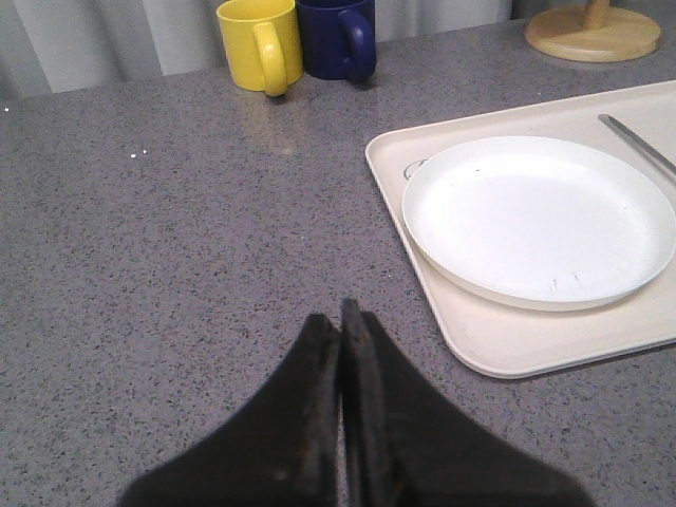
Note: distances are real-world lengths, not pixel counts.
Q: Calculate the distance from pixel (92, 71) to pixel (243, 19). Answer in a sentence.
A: The direct distance between pixel (92, 71) and pixel (243, 19) works out to 207 mm.
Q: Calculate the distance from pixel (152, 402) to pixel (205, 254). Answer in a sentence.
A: The direct distance between pixel (152, 402) and pixel (205, 254) works out to 124 mm.
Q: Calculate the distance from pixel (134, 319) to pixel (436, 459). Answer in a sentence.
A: The direct distance between pixel (134, 319) and pixel (436, 459) works out to 329 mm.
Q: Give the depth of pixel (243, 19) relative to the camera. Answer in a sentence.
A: Relative to the camera, pixel (243, 19) sits at a depth of 603 mm.
